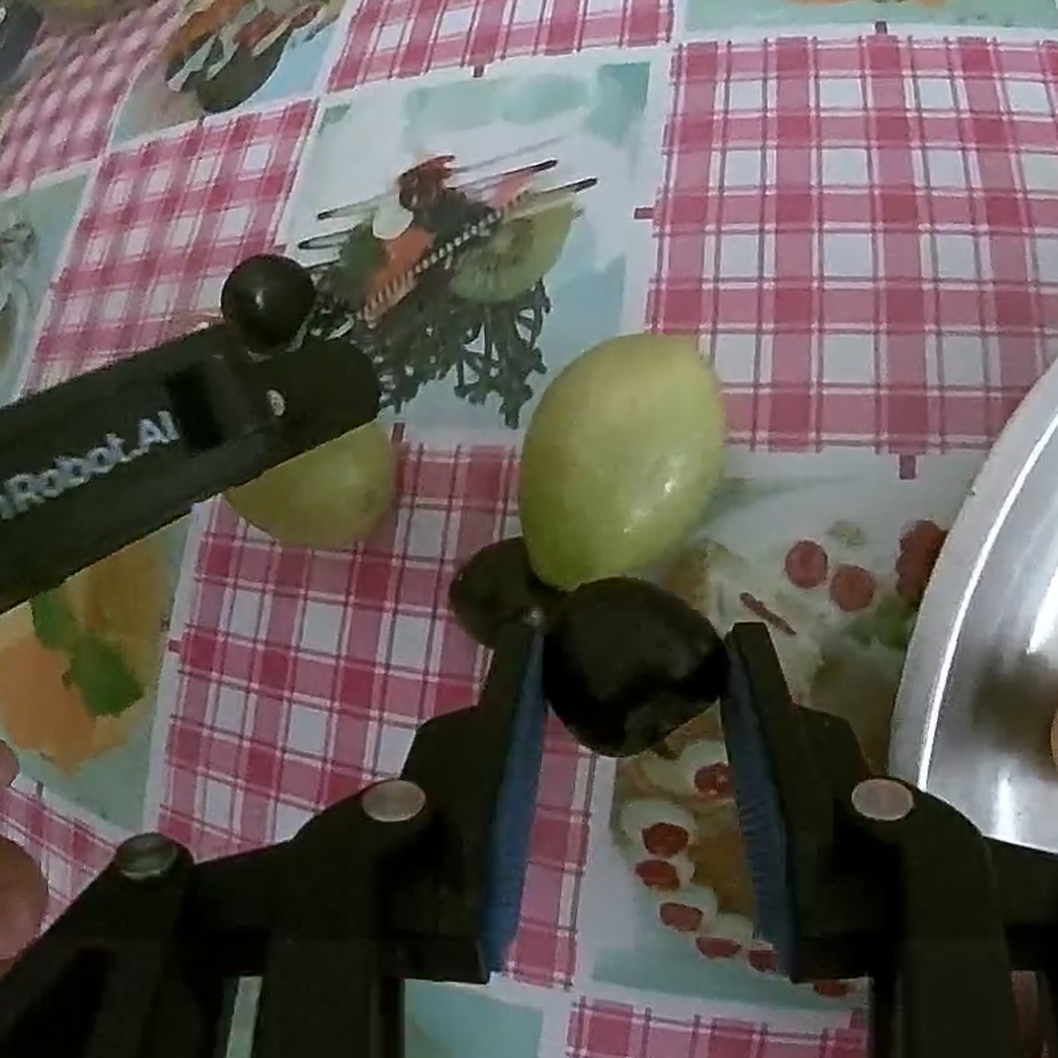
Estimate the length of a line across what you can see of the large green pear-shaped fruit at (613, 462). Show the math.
True span ≈ 4.0 cm
Endpoints: (519, 462), (724, 462)
Span in pixels = 724 − 519 = 205 px
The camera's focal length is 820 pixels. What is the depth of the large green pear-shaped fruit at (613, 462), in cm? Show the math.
Distance from the camera = focal length × true span / span in pixels = 820 × 4.0 / 205 = 16.0 cm
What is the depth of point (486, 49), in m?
0.242
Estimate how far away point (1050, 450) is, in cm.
13.5
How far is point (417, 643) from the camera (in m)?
0.186
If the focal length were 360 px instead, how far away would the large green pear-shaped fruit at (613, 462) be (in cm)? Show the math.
Distance from the camera = focal length × true span / span in pixels = 360 × 4.0 / 205 = 7.0 cm
